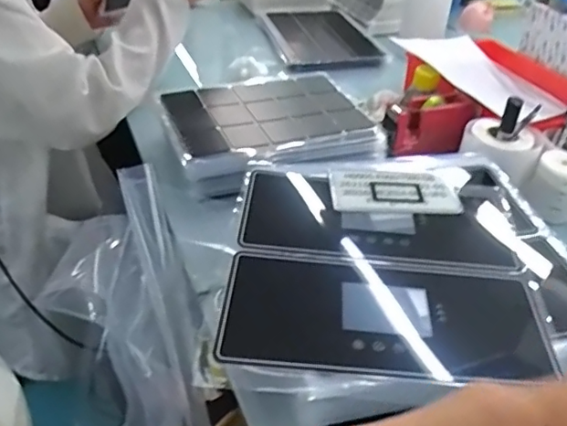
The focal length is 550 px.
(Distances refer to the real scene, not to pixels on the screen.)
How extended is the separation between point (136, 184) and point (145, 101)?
29.8cm

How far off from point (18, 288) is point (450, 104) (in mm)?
828

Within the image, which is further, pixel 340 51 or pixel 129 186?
pixel 340 51

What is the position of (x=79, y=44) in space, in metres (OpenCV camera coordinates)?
(-0.391, -0.324, 1.094)

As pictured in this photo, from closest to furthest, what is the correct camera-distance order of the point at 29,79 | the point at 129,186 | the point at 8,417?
the point at 129,186
the point at 8,417
the point at 29,79

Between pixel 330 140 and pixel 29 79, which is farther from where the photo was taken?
pixel 29 79

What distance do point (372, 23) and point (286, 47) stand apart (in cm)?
20.8

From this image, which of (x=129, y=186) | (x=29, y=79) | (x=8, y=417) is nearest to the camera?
(x=129, y=186)

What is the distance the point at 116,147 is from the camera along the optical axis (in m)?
0.90

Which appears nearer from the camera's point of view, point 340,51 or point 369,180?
point 369,180

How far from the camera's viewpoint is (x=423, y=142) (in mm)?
819

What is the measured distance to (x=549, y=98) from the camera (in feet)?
3.06

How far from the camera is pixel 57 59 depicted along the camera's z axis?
2.625 ft

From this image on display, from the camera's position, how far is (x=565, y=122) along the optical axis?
30.31 inches

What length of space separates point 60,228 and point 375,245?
0.65 metres

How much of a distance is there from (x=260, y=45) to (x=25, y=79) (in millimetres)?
706

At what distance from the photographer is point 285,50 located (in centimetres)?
114.9

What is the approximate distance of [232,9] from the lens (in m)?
1.34

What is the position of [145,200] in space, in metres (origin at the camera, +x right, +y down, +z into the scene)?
(-0.152, -0.014, 0.624)

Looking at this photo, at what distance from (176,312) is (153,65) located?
42.9 cm

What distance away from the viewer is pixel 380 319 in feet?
1.68

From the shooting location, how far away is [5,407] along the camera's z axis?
0.72 metres

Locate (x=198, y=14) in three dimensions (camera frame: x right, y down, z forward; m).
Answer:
(-0.197, -0.463, 1.306)
